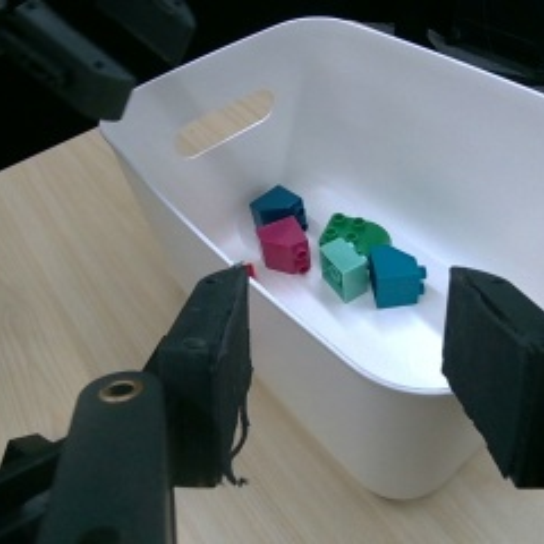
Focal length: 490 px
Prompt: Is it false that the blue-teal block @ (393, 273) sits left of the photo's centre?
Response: Yes

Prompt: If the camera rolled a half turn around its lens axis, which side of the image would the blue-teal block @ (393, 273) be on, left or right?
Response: Left

